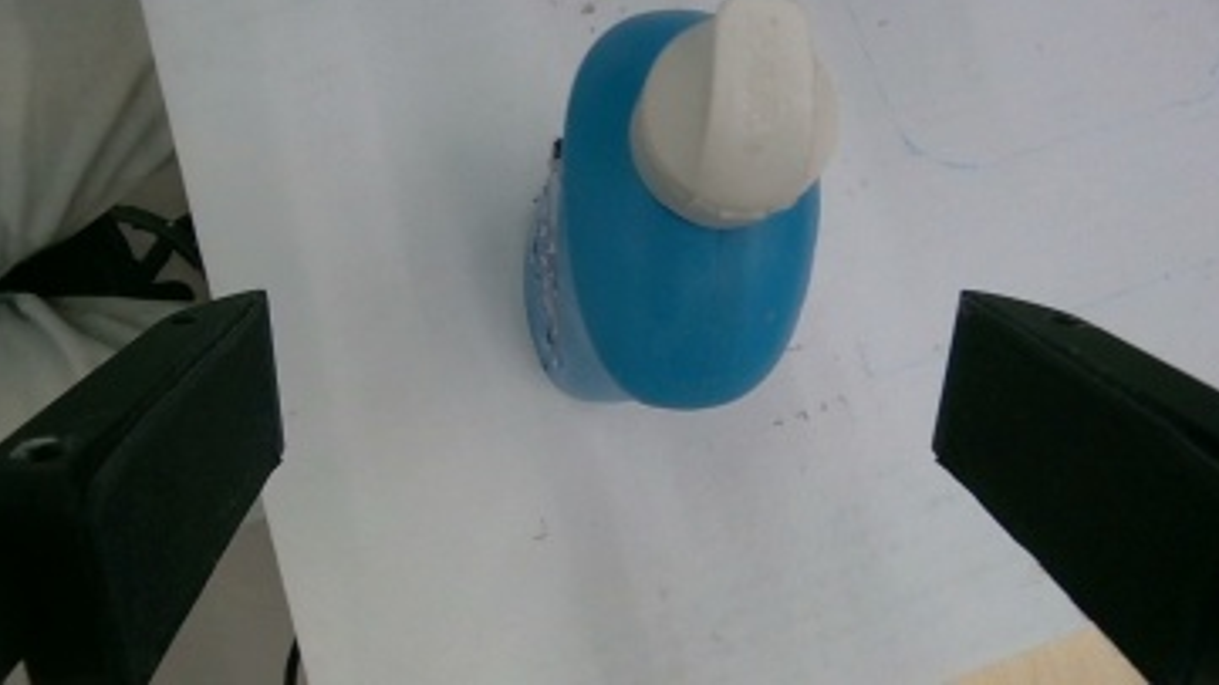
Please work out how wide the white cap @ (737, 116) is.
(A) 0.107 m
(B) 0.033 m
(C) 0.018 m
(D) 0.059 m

B

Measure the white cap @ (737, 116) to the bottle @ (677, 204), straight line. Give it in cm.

2.0 cm

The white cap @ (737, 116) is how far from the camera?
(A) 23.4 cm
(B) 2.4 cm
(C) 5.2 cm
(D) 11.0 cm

D

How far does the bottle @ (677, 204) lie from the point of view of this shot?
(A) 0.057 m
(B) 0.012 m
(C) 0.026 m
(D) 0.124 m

D

